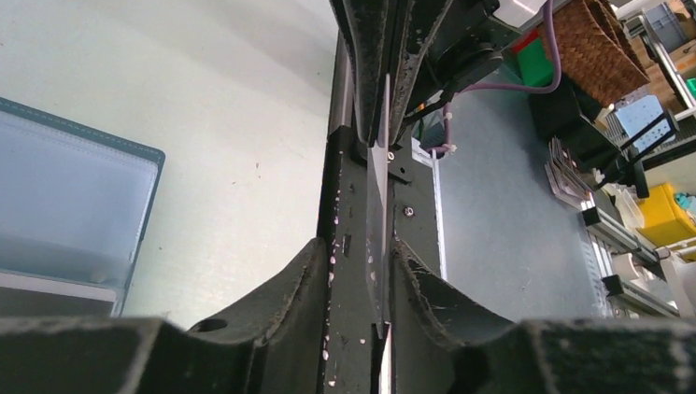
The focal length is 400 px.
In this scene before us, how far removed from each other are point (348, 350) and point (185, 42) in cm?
24.9

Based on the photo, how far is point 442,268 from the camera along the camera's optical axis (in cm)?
37.0

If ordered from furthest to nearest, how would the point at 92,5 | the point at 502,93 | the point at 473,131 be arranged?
the point at 502,93 → the point at 473,131 → the point at 92,5

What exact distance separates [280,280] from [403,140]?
0.312 meters

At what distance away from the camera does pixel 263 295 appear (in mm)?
92

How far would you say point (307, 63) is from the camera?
37.4 centimetres

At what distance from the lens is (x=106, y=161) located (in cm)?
21.6

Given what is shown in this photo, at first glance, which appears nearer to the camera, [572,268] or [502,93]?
[572,268]

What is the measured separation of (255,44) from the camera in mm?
341

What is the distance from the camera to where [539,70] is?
697 millimetres

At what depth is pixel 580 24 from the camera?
0.585 m

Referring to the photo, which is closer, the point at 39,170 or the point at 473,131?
the point at 39,170

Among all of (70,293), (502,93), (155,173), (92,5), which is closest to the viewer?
(70,293)

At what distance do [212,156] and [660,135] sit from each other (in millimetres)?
2476

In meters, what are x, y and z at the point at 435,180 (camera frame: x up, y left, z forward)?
(0.017, -0.094, 0.425)

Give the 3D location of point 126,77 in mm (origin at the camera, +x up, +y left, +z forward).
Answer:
(75, 139, 255)

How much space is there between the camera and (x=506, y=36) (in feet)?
1.035

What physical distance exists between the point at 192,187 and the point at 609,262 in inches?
26.90

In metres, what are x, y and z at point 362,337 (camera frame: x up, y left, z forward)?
(-0.100, -0.011, 0.286)

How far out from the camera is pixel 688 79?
3323mm

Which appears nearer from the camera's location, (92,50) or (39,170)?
(39,170)

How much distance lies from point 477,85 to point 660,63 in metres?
3.969

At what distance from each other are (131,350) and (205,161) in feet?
0.816
